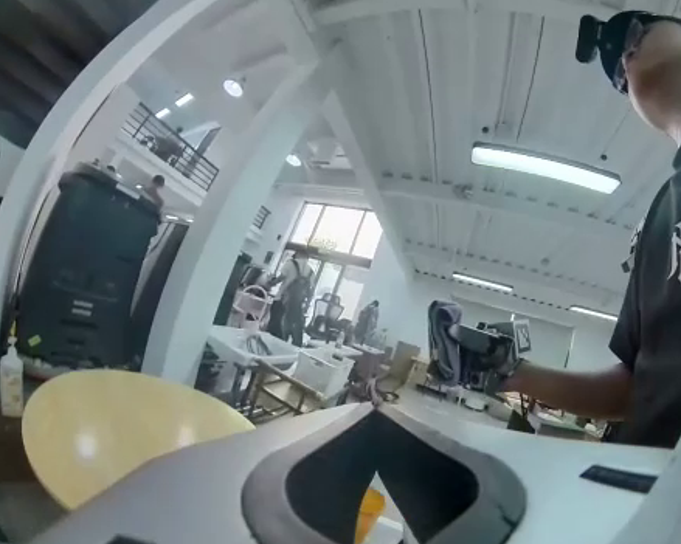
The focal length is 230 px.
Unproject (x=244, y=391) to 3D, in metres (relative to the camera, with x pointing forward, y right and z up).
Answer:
(1.071, -0.492, -0.581)

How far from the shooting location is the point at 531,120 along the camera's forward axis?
117.5cm

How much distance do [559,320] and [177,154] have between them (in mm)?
8915

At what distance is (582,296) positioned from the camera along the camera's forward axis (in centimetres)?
261.8

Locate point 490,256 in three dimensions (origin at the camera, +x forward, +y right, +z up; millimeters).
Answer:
(3305, 2407, 280)

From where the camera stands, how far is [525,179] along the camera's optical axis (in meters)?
1.670

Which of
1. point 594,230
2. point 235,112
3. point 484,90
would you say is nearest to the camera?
point 484,90

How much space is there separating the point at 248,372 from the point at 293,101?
147.5cm

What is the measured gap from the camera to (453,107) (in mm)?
1438

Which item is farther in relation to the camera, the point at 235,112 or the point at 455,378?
the point at 235,112

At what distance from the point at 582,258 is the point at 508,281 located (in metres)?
1.333

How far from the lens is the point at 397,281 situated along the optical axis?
5.107 meters

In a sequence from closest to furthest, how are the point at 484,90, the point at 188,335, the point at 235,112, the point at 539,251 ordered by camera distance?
the point at 188,335, the point at 484,90, the point at 539,251, the point at 235,112

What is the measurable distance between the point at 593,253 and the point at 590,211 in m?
0.937

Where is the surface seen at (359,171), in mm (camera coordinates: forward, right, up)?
(2322, 171, 1038)

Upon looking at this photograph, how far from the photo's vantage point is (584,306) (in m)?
2.790

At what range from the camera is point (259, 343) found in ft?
5.063

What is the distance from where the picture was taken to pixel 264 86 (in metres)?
3.894

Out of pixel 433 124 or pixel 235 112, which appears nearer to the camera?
pixel 433 124

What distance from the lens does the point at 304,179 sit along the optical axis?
6.218 meters

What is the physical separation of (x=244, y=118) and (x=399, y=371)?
22.215ft

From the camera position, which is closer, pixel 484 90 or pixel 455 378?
pixel 455 378

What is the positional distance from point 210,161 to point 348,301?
483.7 centimetres
